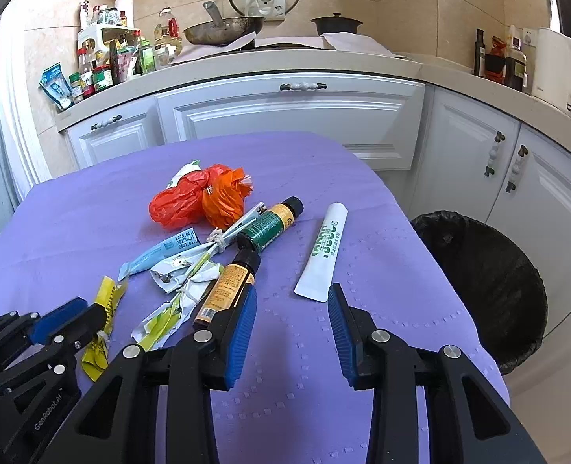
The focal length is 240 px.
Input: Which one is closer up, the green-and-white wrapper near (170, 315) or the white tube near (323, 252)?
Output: green-and-white wrapper
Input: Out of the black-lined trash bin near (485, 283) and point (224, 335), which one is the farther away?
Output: black-lined trash bin near (485, 283)
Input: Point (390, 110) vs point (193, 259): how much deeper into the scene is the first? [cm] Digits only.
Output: 42.4
